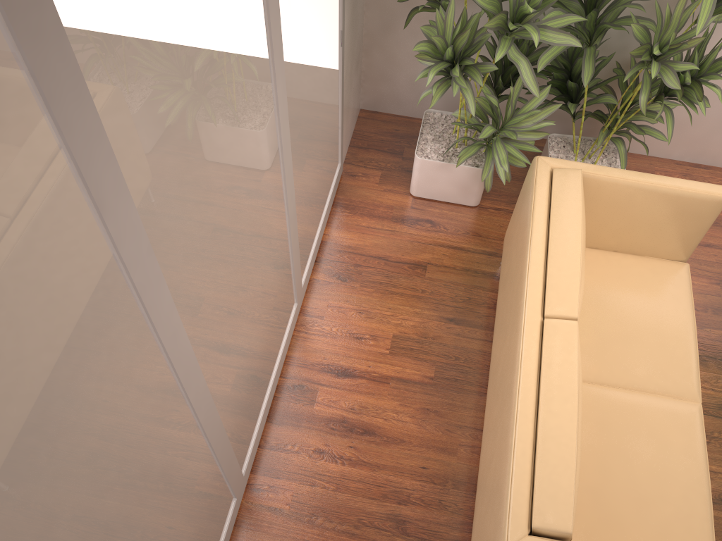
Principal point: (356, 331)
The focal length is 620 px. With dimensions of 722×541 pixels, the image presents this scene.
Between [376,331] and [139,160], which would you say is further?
[376,331]

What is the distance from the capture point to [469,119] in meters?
3.39

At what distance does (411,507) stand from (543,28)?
2109 millimetres

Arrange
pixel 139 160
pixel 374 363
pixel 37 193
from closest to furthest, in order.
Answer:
pixel 37 193
pixel 139 160
pixel 374 363

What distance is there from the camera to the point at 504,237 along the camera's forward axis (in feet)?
10.9

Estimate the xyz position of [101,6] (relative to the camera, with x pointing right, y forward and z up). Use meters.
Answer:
(-0.41, 1.01, 0.53)

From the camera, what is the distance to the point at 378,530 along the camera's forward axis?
2.71 meters

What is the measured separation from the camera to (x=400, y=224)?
361cm

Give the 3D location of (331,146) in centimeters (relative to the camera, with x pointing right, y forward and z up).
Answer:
(-13, 331, 98)

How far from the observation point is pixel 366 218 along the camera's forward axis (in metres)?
3.63

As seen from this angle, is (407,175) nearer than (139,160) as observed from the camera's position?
No

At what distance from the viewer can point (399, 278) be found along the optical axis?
3412 millimetres

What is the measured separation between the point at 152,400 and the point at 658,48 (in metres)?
2.37

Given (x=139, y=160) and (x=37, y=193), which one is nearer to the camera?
(x=37, y=193)

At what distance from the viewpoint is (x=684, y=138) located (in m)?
3.81

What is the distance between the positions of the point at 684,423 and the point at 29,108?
2558 mm

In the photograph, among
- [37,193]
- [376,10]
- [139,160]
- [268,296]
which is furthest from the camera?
[376,10]

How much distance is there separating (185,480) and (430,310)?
1762 mm

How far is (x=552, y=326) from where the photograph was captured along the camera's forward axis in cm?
230

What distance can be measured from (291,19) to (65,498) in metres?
1.68

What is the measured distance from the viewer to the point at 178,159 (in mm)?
1413

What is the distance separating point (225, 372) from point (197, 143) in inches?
34.1

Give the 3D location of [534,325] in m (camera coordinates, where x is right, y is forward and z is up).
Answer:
(0.67, 2.33, 0.02)
